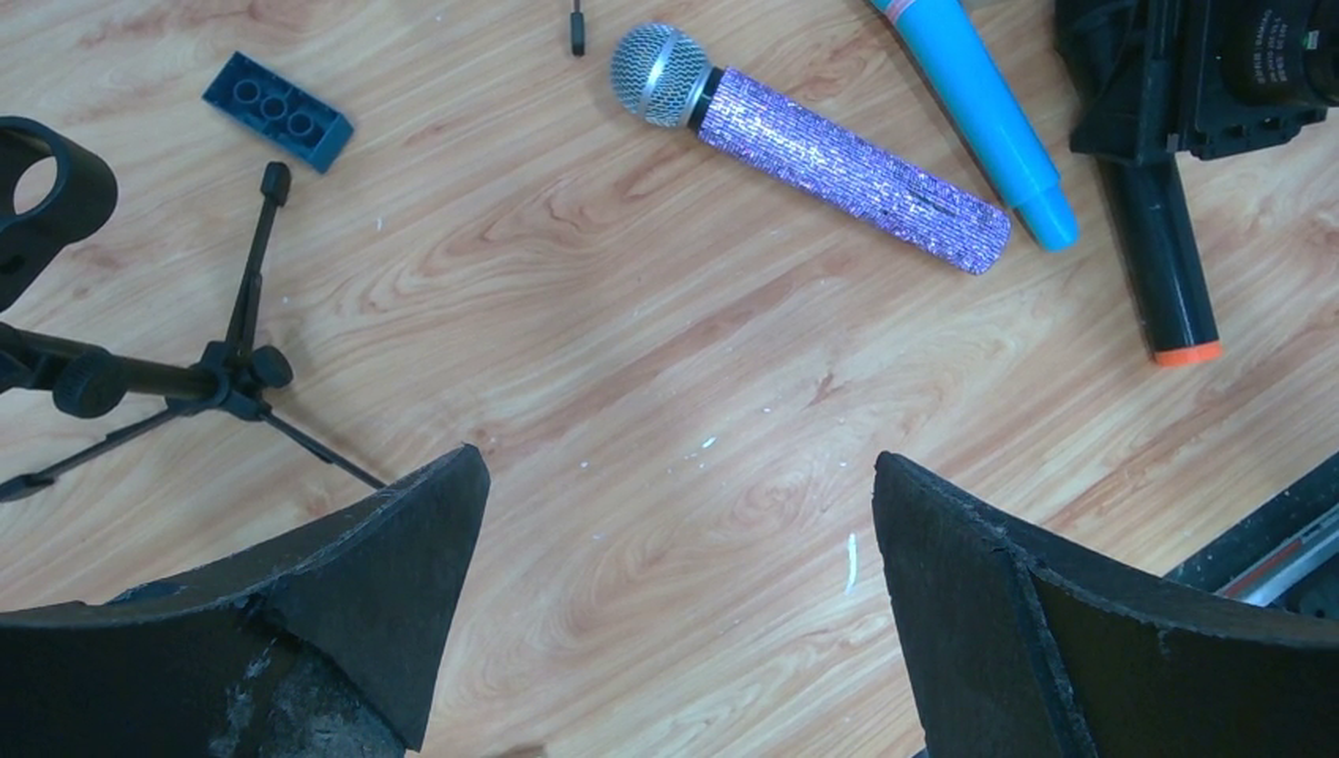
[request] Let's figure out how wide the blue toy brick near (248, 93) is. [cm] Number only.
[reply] 3.1
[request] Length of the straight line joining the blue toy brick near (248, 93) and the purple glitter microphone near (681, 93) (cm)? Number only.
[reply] 23.2
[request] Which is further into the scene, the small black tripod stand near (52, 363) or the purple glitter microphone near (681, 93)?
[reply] purple glitter microphone
